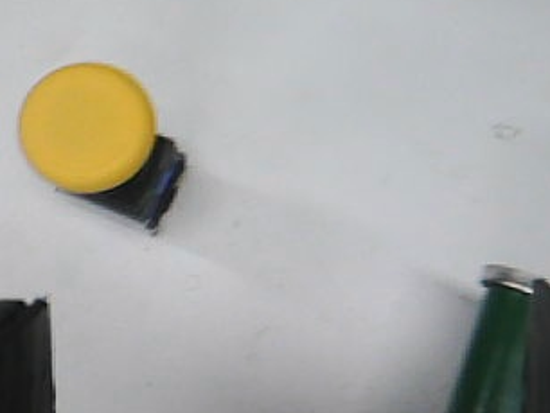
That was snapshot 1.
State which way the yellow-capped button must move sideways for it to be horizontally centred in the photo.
Right.
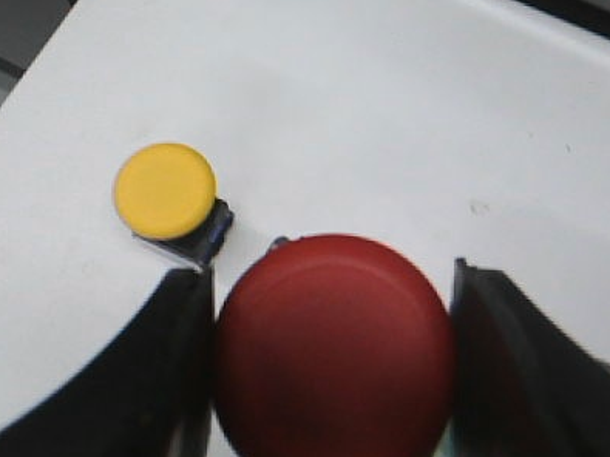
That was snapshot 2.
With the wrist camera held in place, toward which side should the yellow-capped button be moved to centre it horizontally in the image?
Right.
